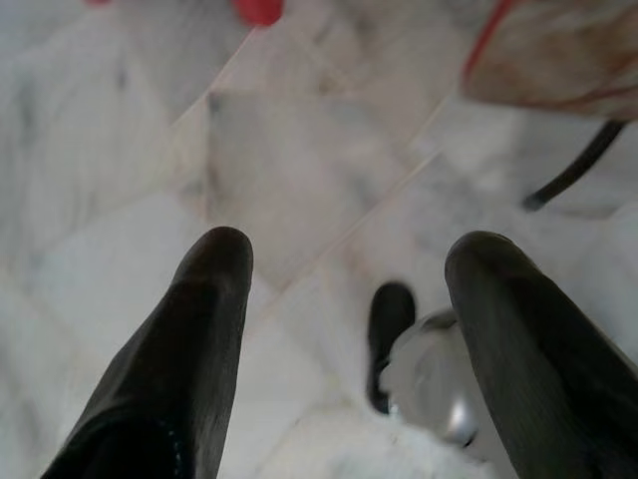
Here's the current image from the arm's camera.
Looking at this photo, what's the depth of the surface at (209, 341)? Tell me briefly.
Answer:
Somewhere near 6.4 centimetres.
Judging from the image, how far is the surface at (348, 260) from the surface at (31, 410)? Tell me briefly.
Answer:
About 57.0 centimetres apart.
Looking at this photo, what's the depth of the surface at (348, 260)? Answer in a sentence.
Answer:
It's 63.6 centimetres away.
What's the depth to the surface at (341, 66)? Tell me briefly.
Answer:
Around 65.7 centimetres.
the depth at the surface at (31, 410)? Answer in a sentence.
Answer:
It's about 65.7 centimetres away.
